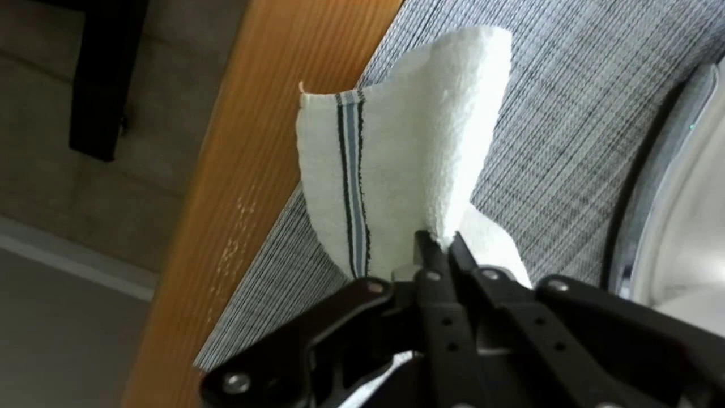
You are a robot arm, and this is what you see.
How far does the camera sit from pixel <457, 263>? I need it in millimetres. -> 140 millimetres.
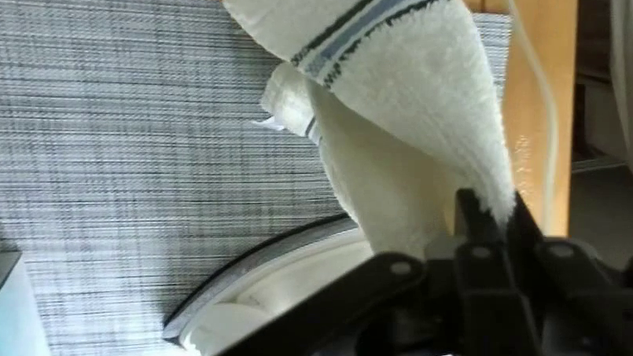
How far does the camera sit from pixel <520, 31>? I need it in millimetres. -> 446 millimetres.
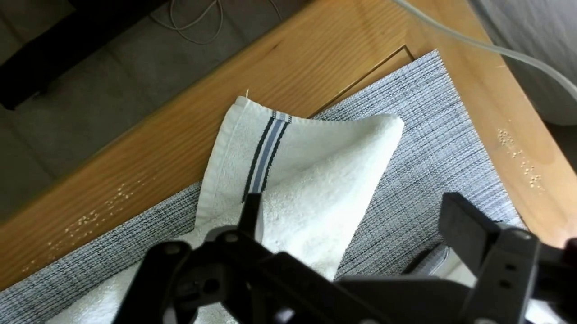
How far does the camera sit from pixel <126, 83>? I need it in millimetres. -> 900 millimetres.
